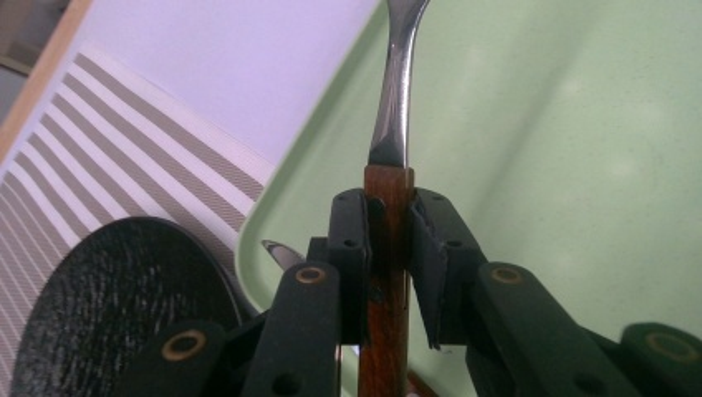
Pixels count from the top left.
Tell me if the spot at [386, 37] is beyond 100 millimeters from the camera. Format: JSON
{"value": true}
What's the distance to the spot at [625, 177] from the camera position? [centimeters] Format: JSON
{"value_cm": 14.8}
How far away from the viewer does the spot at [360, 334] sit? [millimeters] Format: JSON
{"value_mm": 76}
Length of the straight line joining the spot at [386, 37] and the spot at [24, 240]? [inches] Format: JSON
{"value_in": 14.2}
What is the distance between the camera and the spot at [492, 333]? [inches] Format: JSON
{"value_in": 2.3}
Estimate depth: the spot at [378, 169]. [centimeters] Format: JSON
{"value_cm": 9.9}
